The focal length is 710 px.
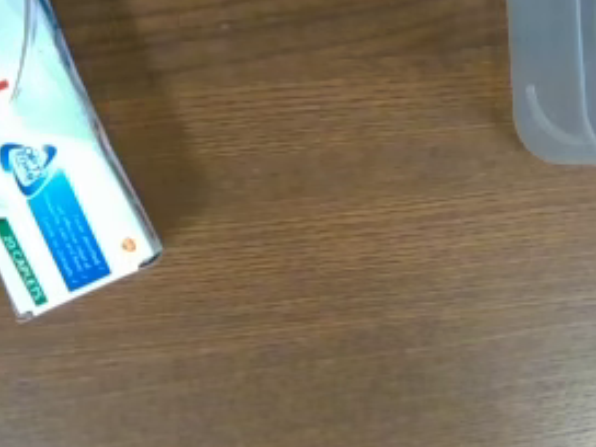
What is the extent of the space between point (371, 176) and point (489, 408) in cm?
10.1

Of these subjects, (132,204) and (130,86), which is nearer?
(132,204)

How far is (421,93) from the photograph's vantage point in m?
0.264

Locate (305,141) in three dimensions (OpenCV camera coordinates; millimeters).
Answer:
(3, -30, 263)

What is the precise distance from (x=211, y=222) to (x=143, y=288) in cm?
3.4

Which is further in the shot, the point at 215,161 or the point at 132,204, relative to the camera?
the point at 215,161

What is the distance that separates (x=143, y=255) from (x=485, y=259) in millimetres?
127

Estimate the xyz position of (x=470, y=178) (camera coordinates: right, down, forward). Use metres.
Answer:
(0.065, -0.017, 0.267)

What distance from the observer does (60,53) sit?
0.751ft

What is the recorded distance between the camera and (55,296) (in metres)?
0.229

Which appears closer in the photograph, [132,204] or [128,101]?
[132,204]

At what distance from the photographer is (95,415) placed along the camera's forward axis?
0.866 feet

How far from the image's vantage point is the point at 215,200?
0.860 feet

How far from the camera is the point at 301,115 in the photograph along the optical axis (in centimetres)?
26.2

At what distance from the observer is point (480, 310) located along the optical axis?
0.886 ft

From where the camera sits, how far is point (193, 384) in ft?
0.871

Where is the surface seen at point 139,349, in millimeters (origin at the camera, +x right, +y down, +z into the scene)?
(-58, 46, 264)

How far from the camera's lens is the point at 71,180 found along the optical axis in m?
0.226

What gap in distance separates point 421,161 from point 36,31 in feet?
0.459

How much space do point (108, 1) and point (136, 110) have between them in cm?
4.0

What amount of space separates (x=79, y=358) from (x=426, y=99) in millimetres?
159
